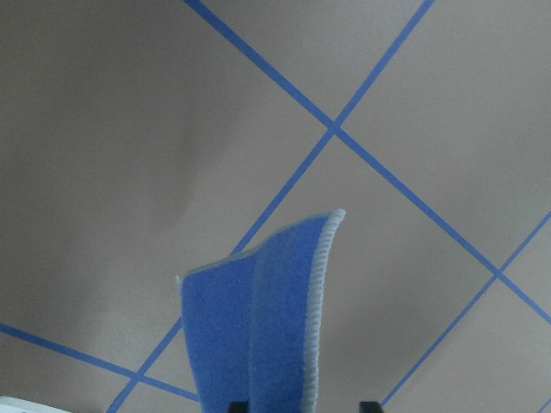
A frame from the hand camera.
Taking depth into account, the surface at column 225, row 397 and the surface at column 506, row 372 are 715 mm apart.
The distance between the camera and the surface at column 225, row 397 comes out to 237 mm.
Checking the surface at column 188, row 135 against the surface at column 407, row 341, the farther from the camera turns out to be the surface at column 407, row 341.
